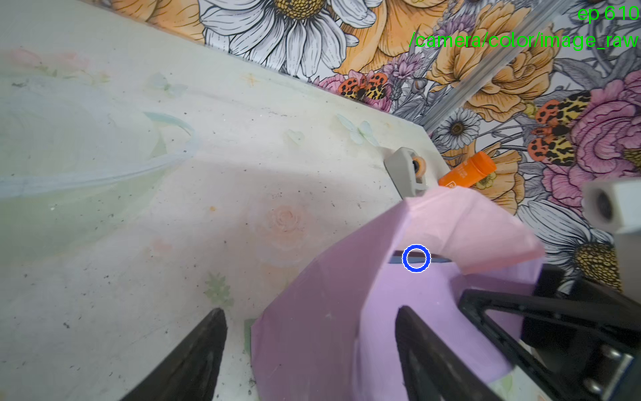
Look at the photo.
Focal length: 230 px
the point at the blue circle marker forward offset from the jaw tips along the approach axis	6.6 cm.
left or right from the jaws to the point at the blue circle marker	Right.
